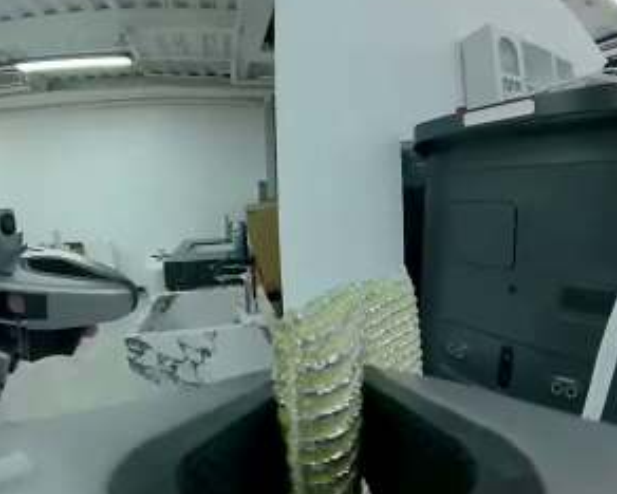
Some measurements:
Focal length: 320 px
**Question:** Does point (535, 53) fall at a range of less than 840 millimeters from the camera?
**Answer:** no

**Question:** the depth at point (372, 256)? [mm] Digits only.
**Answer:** 654

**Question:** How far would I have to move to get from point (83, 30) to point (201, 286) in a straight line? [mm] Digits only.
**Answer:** 2330

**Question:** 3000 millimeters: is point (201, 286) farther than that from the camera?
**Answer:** no

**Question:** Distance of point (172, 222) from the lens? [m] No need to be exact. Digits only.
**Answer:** 3.61

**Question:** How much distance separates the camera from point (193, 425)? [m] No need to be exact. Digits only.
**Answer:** 0.07

